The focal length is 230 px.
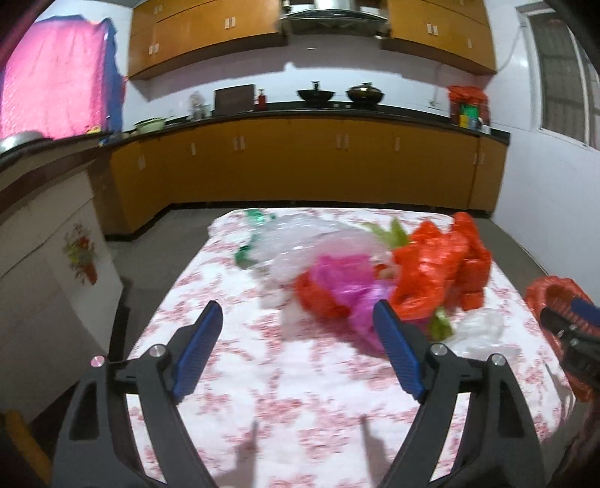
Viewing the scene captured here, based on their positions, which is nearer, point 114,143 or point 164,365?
point 164,365

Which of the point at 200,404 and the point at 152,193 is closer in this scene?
the point at 200,404

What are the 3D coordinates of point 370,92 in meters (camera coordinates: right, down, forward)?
(0.544, -1.153, 1.402)

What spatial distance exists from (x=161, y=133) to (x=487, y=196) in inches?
115.21

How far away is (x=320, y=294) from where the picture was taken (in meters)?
0.231

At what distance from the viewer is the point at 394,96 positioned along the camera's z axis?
5.562 feet

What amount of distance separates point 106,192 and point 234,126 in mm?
1102

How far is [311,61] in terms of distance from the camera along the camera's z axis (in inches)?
63.53

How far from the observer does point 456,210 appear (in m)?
1.725

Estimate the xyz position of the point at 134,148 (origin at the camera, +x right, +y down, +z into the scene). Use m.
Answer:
(-1.241, -0.733, 1.296)

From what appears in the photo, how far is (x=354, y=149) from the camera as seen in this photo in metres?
1.530

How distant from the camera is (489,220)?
1.625m

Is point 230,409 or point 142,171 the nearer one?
point 230,409

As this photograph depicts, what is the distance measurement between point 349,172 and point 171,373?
1.718 meters

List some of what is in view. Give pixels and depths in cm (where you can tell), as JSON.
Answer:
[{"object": "magenta bag", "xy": [349, 278], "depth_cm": 21.1}, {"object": "flower sticker", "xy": [81, 255]}, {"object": "orange-red bin", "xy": [555, 300]}, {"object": "floral cloth", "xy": [285, 405], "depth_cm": 16.5}]

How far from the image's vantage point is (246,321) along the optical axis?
25.3 centimetres

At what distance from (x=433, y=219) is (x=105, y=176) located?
187.4 cm

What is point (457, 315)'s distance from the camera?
23.4cm
